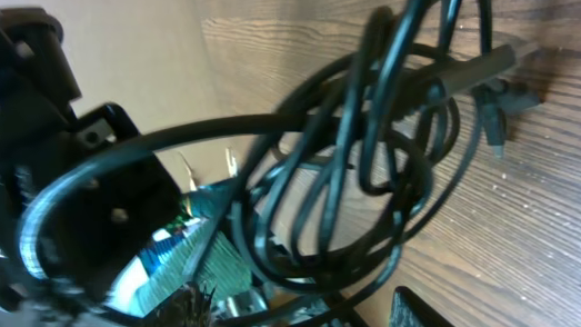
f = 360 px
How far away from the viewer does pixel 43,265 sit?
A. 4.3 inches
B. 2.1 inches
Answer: A
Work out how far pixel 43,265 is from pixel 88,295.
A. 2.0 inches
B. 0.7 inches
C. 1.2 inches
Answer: B
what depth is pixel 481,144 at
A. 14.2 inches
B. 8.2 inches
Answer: B
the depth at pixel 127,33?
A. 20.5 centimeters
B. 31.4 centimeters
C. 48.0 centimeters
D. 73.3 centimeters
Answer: D
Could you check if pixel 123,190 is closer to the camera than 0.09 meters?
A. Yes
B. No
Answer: B
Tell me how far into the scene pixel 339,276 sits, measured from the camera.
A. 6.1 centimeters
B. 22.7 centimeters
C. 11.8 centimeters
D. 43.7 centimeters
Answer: C
